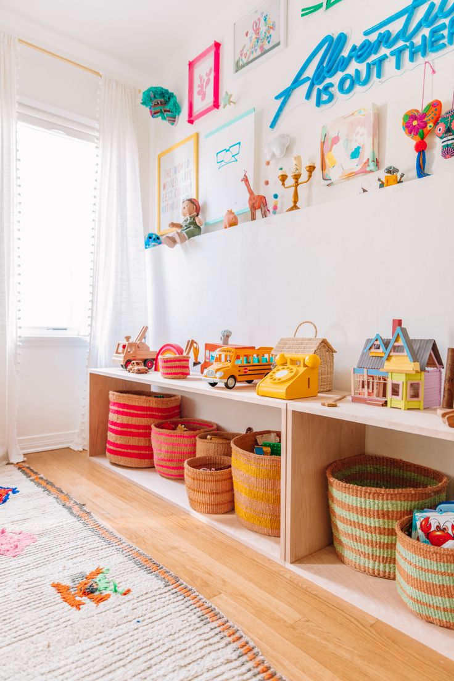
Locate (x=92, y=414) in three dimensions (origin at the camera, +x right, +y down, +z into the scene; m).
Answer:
(-0.73, 0.40, 2.43)

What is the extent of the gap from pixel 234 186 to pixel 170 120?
0.79 m

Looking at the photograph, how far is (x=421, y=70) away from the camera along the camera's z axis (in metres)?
1.50

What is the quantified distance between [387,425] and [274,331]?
0.92 metres

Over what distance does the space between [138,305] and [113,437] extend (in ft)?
2.87

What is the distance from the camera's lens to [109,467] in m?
2.23

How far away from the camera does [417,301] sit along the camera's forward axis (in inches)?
56.2

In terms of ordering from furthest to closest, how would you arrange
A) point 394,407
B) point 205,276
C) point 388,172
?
point 205,276
point 388,172
point 394,407

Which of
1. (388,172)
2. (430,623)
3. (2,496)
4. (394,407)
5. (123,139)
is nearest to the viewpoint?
(430,623)

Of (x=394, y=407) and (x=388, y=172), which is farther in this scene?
(x=388, y=172)

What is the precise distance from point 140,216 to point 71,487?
166 cm

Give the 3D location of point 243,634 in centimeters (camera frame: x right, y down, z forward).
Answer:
(4, 67, 103)

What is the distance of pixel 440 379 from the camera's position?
1.30 meters

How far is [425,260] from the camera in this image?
1.40m

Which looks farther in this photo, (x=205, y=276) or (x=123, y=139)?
(x=123, y=139)

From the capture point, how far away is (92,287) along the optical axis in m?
2.66

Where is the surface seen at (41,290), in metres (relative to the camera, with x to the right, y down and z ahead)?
(-1.10, -0.30, 2.65)

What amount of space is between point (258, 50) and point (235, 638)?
7.67 ft

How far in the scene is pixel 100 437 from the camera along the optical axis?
2459 millimetres

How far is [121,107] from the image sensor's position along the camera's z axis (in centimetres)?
279

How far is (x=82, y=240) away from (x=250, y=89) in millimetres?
1316

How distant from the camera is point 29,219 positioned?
259cm
